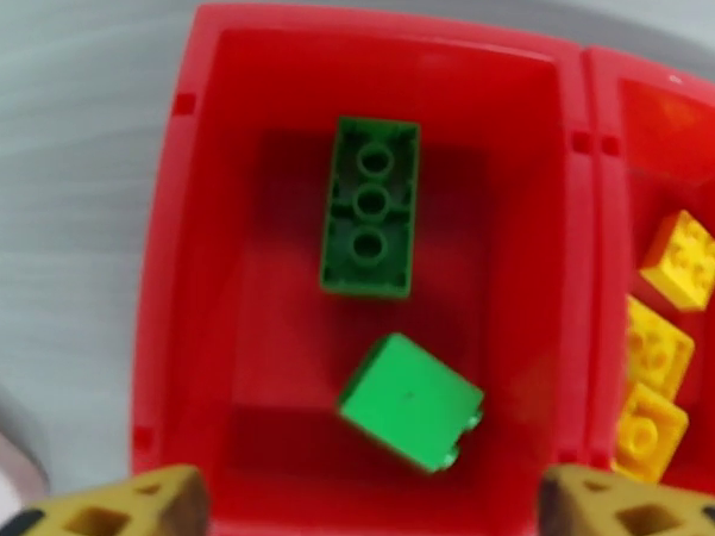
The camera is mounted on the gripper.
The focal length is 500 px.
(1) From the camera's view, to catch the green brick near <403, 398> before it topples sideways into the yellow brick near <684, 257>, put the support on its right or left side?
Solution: right
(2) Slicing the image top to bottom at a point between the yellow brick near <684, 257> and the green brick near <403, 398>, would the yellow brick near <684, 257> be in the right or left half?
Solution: right
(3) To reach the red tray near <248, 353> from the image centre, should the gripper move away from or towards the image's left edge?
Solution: towards
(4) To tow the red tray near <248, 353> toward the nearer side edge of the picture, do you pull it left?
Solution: yes
